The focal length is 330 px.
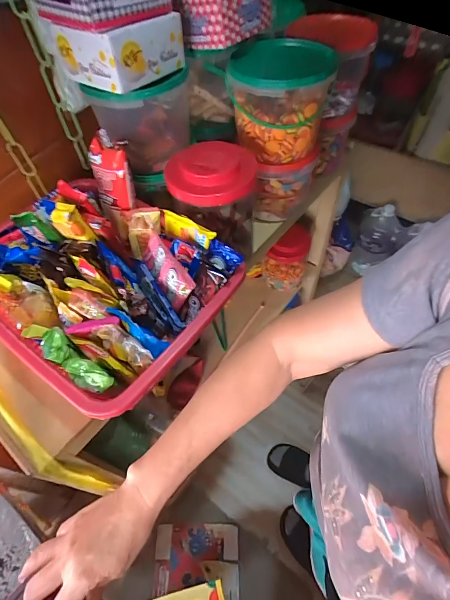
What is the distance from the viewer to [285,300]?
1057 mm

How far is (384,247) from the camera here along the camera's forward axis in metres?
1.479

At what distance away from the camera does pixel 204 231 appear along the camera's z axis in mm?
469

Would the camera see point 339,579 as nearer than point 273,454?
Yes

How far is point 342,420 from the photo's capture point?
0.927 feet

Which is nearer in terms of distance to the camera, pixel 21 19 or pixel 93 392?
pixel 93 392

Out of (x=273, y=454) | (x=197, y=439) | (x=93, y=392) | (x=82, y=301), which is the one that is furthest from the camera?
(x=273, y=454)

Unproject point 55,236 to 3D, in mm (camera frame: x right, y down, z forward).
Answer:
(-264, -100, 510)

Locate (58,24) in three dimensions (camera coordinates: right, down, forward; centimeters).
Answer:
(-21.1, -35.0, 41.5)

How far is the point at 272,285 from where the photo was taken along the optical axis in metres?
1.040

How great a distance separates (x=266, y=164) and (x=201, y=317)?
31.3 centimetres

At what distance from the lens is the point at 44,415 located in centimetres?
46.6

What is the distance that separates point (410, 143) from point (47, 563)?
5.314 feet

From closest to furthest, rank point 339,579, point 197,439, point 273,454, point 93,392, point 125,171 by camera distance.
point 339,579 → point 197,439 → point 93,392 → point 125,171 → point 273,454

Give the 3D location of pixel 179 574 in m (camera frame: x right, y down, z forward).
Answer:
(-0.145, 0.870, 1.035)

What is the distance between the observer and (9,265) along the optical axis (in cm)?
52.8

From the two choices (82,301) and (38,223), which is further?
(38,223)

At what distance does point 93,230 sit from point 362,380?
0.429m

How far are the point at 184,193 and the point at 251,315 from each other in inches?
23.46

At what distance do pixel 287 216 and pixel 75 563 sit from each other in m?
0.616

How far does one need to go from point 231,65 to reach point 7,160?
16.07 inches

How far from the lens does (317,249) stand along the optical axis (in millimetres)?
1069

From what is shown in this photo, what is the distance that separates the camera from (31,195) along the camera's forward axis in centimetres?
60.6
